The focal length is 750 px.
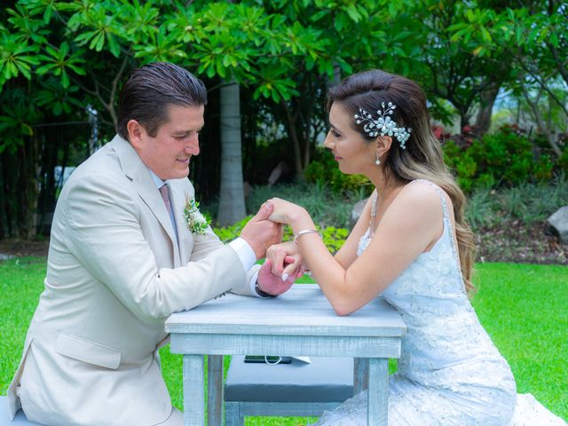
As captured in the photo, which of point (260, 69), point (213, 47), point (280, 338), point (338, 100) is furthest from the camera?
point (260, 69)

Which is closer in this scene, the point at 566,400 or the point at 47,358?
the point at 47,358

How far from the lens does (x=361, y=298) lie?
2.26m

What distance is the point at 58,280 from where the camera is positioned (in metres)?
2.40

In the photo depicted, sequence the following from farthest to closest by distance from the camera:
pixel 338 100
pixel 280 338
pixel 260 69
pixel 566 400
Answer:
pixel 260 69 → pixel 566 400 → pixel 338 100 → pixel 280 338

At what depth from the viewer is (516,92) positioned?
12.9 metres

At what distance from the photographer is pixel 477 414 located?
7.76 feet

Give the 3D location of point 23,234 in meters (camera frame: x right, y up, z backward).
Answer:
(-3.61, -0.30, -10.38)

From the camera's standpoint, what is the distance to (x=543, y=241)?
938 cm

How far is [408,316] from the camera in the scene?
8.04 feet

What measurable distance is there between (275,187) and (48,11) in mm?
5009

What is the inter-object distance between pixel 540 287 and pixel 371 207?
4965mm

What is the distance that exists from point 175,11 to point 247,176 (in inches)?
178

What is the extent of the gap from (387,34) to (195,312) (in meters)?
7.64

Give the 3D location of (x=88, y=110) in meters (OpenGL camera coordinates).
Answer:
(-2.60, 1.36, -9.96)

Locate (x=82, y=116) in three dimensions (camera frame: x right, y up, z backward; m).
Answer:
(-2.91, 1.39, -10.85)

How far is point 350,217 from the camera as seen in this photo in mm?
9578

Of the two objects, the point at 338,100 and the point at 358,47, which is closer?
the point at 338,100

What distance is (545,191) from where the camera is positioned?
396 inches

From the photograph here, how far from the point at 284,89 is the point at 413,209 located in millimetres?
5925

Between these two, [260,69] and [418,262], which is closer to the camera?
[418,262]

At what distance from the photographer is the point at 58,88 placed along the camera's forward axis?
916 centimetres

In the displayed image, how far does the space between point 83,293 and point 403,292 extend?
1.02 metres
